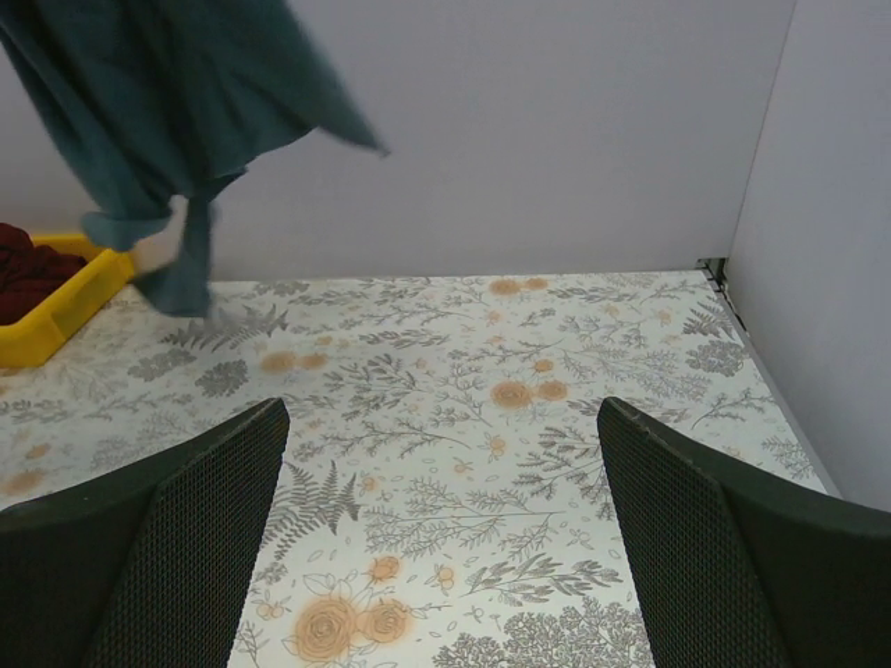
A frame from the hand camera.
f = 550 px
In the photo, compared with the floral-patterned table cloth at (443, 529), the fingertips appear higher.
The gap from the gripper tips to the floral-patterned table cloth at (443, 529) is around 29.9 centimeters.
